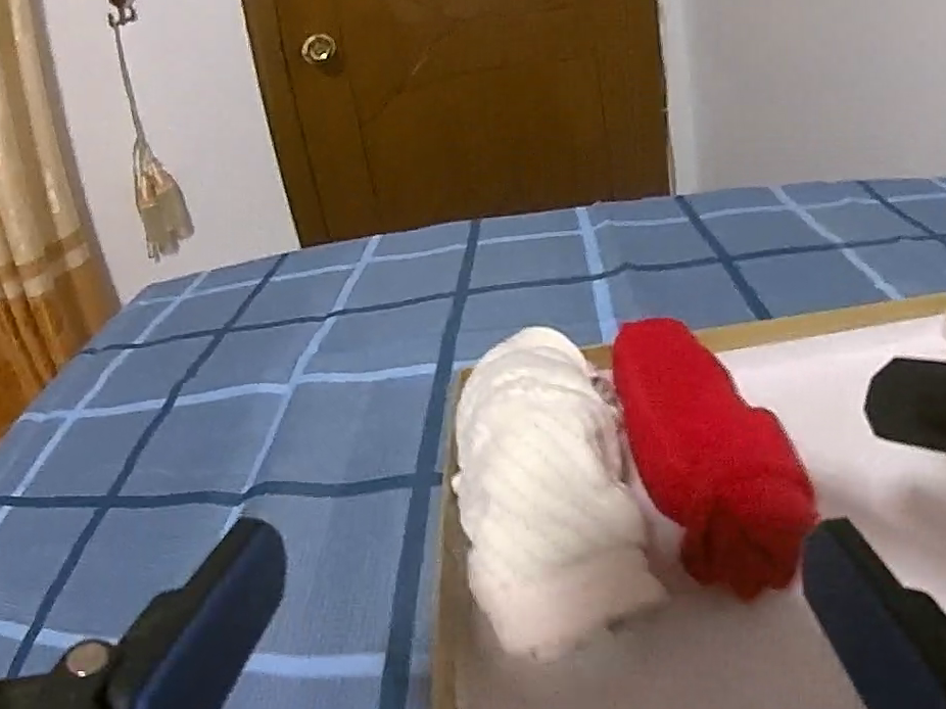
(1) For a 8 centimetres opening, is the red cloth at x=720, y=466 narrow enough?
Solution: Yes
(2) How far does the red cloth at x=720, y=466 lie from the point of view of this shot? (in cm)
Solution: 20.1 centimetres
